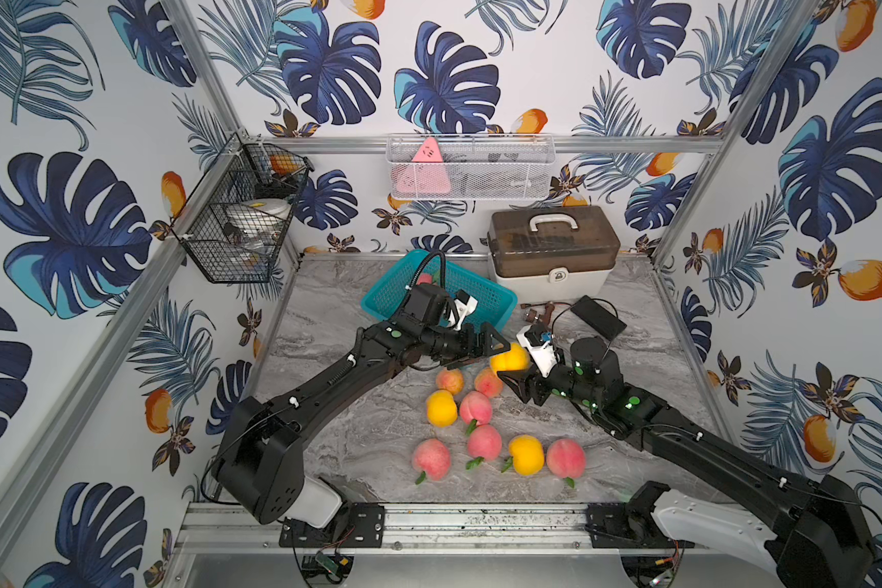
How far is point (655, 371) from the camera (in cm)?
98.7
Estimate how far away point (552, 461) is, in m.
0.794
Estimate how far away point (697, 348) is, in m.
1.076
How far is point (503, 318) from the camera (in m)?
0.961
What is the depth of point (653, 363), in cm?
99.7
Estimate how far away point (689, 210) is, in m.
1.082
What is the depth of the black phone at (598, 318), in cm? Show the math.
Actual size ≈ 14.1 cm
Edge pixels: (578, 301), (619, 334)
Size in the image = sqrt((619 - 578)^2 + (334 - 301)^2) = 53 px
Focal length ≈ 380 px
Distance = focal length * actual size / size in the image = 380 * 14.1 / 53 = 101.1 cm
